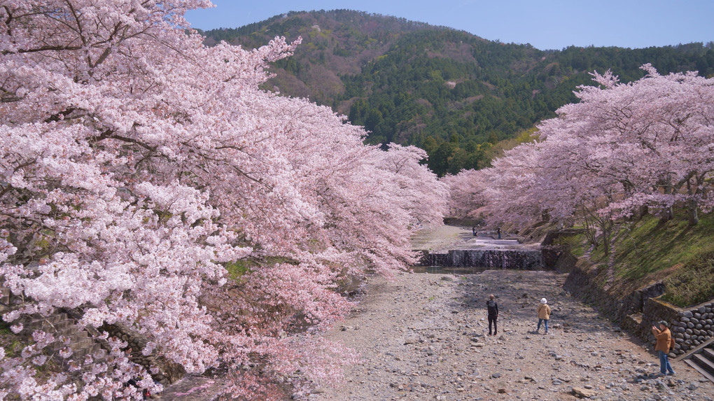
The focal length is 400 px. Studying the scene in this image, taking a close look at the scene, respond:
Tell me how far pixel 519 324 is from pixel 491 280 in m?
8.44

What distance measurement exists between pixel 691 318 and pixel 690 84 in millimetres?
10215

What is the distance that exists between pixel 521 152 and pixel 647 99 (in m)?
20.1

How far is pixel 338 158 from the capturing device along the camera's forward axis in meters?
12.6

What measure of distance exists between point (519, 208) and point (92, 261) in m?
27.3

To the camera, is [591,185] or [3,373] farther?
[591,185]

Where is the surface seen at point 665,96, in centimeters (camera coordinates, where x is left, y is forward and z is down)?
(-1123, 1446, -377)

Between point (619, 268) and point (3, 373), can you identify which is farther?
point (619, 268)

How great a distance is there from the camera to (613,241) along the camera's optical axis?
18344 millimetres

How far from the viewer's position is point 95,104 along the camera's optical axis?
14.9 ft

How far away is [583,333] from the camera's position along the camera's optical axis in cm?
1260

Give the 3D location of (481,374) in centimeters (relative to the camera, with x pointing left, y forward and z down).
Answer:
(-316, 1005, 439)

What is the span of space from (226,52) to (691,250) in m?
14.3

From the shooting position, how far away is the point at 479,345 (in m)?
12.0

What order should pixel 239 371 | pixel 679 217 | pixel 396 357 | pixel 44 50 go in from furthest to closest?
1. pixel 679 217
2. pixel 396 357
3. pixel 239 371
4. pixel 44 50

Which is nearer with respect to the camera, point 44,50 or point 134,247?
point 134,247

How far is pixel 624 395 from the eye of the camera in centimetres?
844

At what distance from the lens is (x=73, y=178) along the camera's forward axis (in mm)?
3922

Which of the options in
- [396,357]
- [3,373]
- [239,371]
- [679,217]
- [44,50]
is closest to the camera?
[3,373]

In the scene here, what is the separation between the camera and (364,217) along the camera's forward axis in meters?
14.7

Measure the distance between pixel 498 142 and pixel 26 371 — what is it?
6828 centimetres

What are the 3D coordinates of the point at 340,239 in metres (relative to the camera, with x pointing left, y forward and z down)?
(0.57, 13.87, 1.37)

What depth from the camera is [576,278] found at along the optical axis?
61.2 feet
